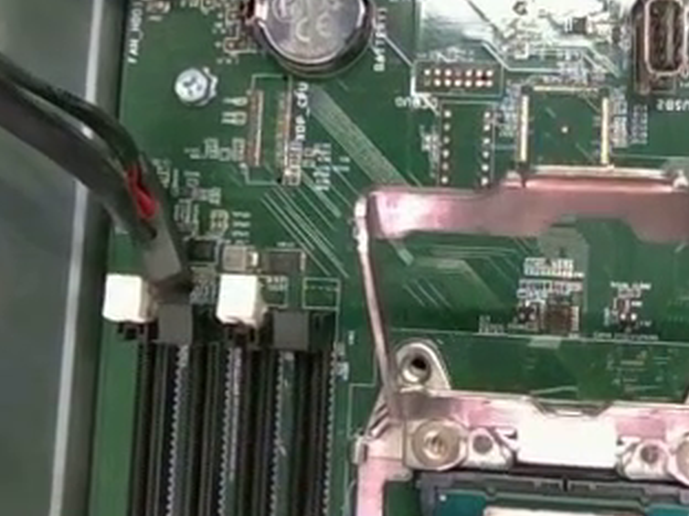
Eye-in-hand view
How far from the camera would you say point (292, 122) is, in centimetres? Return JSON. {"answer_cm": 17.1}
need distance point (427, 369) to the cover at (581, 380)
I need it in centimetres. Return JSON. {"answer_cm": 2.9}
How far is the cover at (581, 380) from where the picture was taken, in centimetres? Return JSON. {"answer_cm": 16.0}
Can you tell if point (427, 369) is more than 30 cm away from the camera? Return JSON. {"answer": false}
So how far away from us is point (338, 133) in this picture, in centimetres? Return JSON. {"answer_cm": 16.9}
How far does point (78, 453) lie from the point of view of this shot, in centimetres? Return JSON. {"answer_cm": 17.7}
